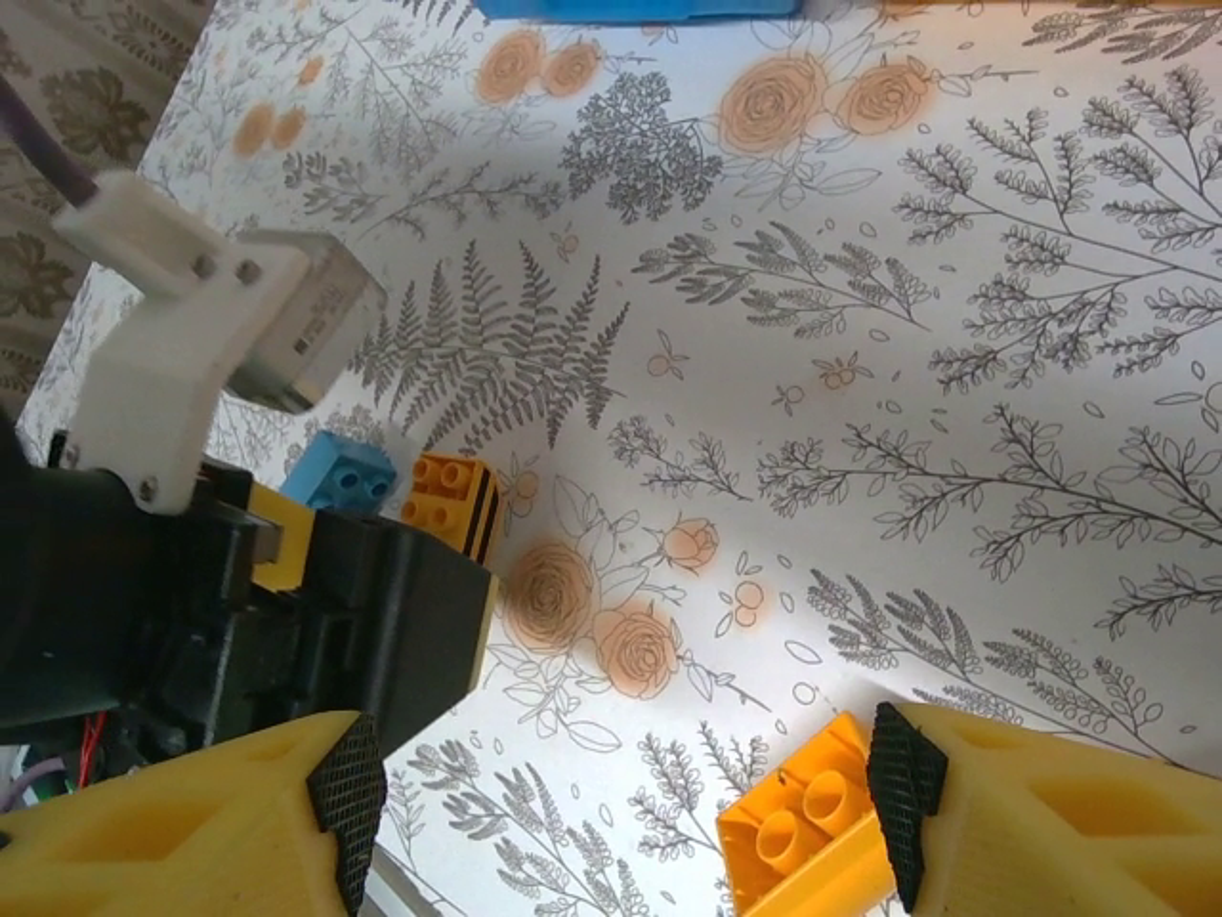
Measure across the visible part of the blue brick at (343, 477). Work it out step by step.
Real size ≈ 3.8 cm
Edge pixels: (298, 462), (388, 492)
Size in the image = sqrt((388 - 298)^2 + (492 - 462)^2) = 95 px
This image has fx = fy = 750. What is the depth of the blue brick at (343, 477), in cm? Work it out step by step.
Distance = focal length * real size / size in the image = 750 * 3.8 / 95 = 30.0 cm
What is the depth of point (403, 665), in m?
0.18
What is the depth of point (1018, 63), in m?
0.23
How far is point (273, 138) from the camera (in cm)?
45.4
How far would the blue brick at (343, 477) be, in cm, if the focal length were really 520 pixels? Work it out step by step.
Distance = focal length * real size / size in the image = 520 * 3.8 / 95 = 20.8 cm
